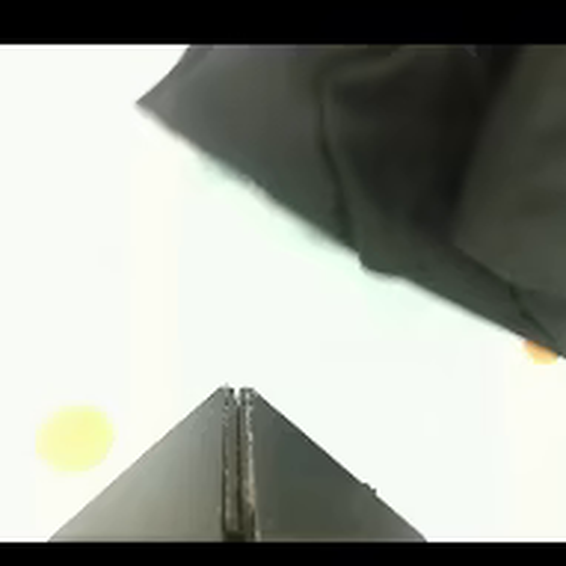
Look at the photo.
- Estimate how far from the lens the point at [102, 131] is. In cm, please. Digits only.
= 33.8
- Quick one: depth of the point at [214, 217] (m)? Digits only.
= 0.363
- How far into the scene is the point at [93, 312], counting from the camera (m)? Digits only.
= 0.332
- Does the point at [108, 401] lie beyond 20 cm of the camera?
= yes
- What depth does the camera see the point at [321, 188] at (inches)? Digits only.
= 15.4
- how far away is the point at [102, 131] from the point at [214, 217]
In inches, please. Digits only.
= 2.7
